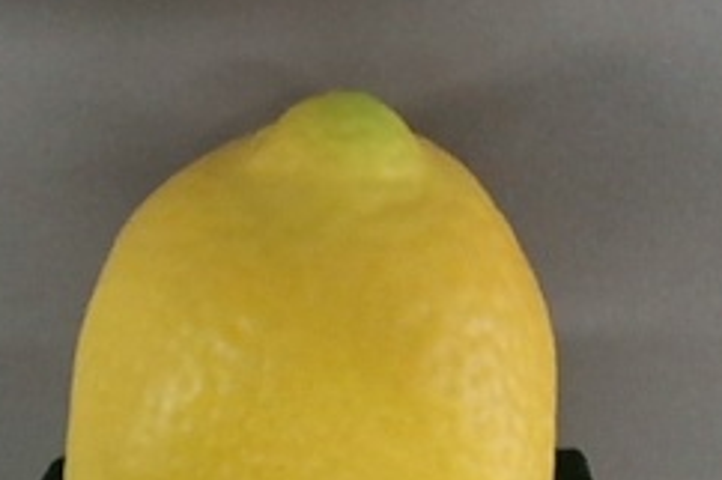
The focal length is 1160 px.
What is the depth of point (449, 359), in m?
0.13
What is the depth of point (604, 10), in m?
0.17
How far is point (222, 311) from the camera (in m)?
0.13
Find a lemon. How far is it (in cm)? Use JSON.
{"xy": [314, 400], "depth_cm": 12.8}
